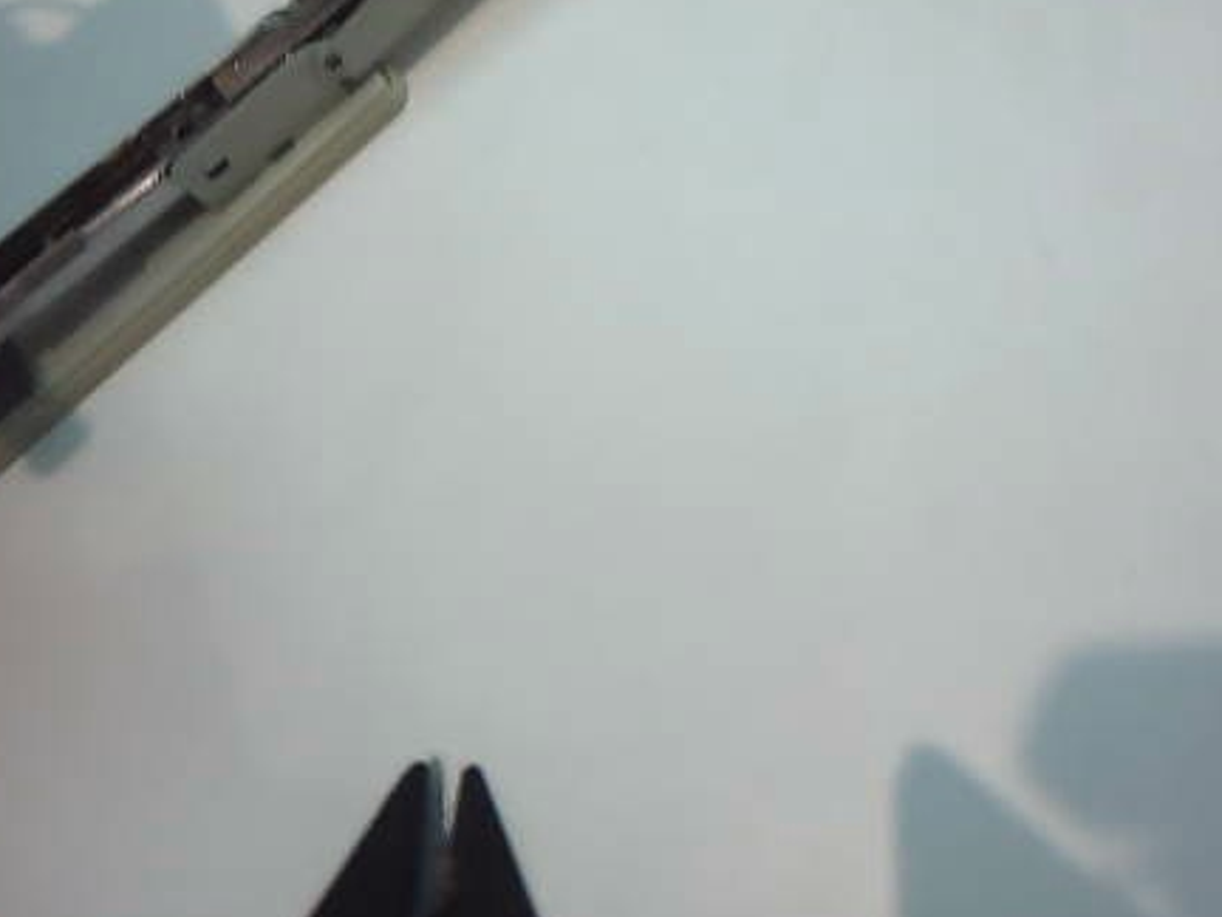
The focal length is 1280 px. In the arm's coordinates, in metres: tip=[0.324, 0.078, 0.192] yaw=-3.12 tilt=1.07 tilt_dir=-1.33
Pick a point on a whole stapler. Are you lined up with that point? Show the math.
Whole stapler: at (278, 80)
Where the gripper would land, going straight down: (864, 904)
Offset right in the picture ≈ -0.123 m
Offset up in the picture ≈ 0.186 m
Picture right, in the arm's axes = (cos(yaw), sin(yaw)) = (cos(-3.12), sin(-3.12)) = (-1.000, -0.022)
Picture up, in the arm's axes = (-sin(yaw), cos(yaw)) = (0.022, -1.000)
Move = offset right × picture right + offset up × picture up = -0.123 × (-1.000, -0.022) + 0.186 × (0.022, -1.000) = (0.127, -0.183) m
New position = tip + move = (0.324, 0.078) + (0.127, -0.183) = (0.451, -0.105) m
Distance to move = √(0.127² + (-0.183)²) = 0.223 m
Lined up (within 0.02 m)? 0.223 ≥ 0.02, so no
